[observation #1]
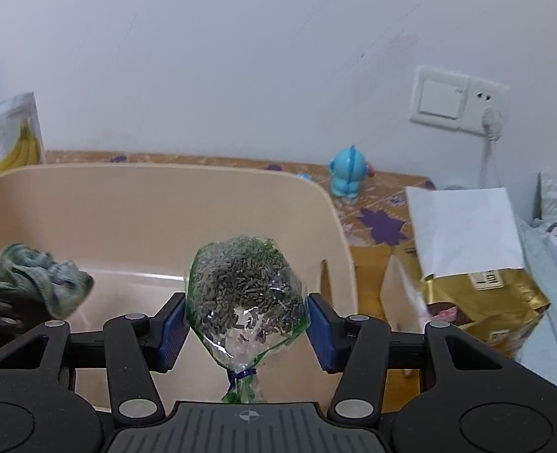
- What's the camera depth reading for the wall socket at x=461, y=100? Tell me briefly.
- Depth: 48.3 centimetres.
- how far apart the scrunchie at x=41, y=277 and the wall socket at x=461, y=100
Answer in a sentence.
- The distance is about 55.9 centimetres.
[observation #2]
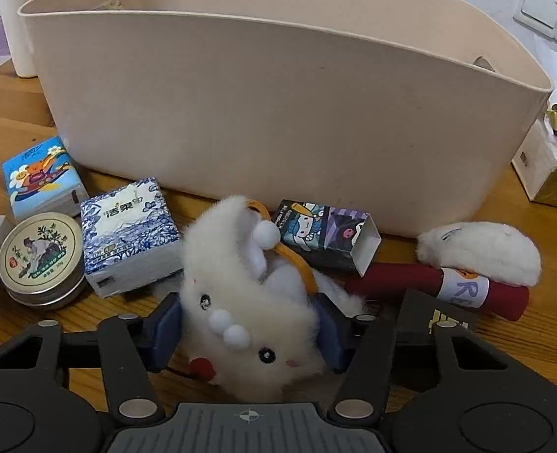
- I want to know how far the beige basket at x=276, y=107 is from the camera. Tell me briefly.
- Roughly 14.3 centimetres.
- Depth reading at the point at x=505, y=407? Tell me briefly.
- 5.3 centimetres.
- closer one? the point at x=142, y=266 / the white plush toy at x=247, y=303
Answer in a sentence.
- That would be the white plush toy at x=247, y=303.
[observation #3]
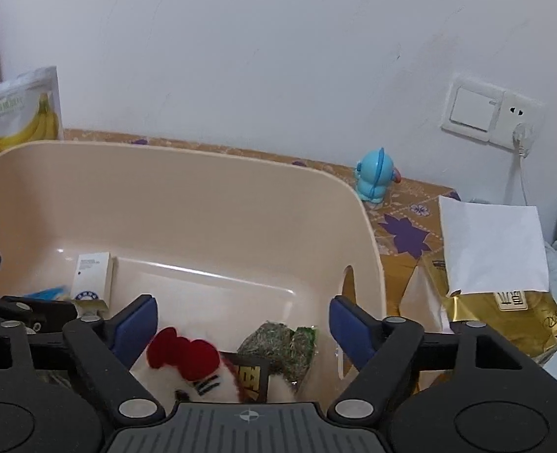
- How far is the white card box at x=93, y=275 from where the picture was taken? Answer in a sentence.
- The camera is 28.0 centimetres from the white card box at x=93, y=275.
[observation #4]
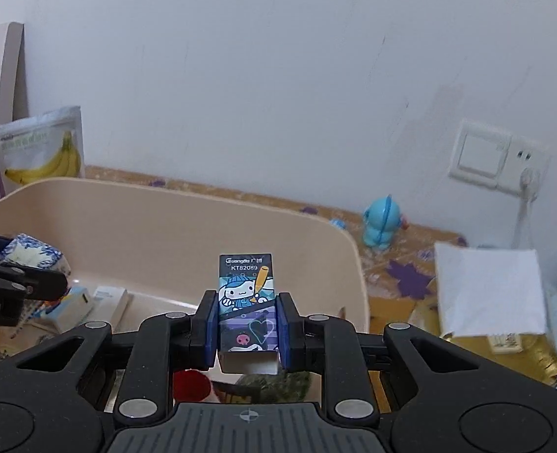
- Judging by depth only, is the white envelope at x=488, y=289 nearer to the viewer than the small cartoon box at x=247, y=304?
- No
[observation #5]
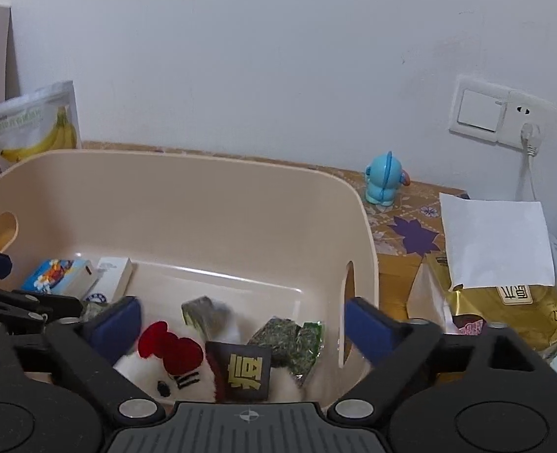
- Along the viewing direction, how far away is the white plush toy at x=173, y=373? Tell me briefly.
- Looks like 14.8 centimetres.
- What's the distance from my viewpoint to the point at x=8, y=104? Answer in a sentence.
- I'd say 32.9 centimetres.
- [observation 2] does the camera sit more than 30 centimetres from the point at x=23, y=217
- No
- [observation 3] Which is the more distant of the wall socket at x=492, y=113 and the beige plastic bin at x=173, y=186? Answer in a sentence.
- The more distant is the wall socket.
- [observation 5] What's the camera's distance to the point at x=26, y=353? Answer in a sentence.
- The camera is 6.8 centimetres from the point at x=26, y=353.
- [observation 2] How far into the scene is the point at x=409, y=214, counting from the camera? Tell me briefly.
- About 18.2 centimetres from the camera.
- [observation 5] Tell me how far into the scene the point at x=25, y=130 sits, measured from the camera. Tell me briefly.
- About 35.2 centimetres from the camera.
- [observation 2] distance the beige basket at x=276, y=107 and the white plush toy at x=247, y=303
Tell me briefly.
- 7.8 centimetres
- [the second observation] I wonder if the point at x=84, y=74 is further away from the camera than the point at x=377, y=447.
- Yes
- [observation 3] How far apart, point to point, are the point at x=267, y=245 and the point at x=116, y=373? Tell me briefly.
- Approximately 23.2 centimetres.
